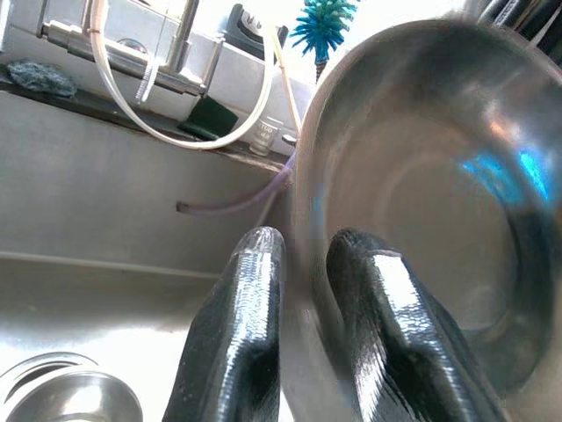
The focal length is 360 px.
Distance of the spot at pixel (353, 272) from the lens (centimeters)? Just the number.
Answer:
7.8
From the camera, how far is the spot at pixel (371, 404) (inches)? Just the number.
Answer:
2.6
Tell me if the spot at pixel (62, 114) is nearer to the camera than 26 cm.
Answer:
no
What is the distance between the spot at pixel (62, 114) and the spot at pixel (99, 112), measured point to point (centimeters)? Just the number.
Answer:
4.0
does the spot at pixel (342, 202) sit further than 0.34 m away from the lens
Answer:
no
